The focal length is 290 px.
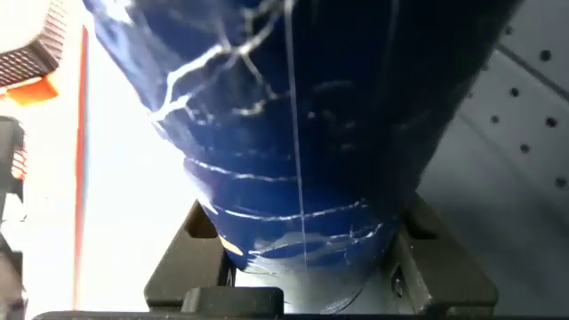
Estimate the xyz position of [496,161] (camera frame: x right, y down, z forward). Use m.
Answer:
(0.147, 0.001, 0.199)

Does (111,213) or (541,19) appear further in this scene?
(111,213)

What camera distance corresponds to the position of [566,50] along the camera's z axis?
0.141 metres

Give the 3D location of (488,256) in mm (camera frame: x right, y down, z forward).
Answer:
(127, 59, 178)

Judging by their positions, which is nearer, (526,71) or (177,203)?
(526,71)

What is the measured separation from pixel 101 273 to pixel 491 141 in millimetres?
293

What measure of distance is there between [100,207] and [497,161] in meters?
0.306

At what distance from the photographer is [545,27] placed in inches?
5.79

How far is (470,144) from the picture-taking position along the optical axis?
215 millimetres

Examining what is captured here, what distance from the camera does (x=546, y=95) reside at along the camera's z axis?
15.7cm

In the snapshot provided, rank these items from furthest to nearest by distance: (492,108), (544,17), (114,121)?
1. (114,121)
2. (492,108)
3. (544,17)

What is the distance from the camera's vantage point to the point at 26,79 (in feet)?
1.696

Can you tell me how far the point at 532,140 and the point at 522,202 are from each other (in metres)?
0.043

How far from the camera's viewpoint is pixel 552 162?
0.547ft

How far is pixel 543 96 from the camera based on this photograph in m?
0.158

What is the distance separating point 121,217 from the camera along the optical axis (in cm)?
23.1

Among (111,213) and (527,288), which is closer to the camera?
(527,288)

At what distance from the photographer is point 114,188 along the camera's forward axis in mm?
248

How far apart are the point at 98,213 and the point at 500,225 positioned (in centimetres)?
29.7

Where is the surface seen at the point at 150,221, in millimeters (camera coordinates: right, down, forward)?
(-103, 48, 225)

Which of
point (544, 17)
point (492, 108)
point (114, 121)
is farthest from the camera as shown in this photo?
point (114, 121)

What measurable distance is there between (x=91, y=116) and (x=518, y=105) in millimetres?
361

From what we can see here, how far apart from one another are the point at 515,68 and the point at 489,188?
0.262ft
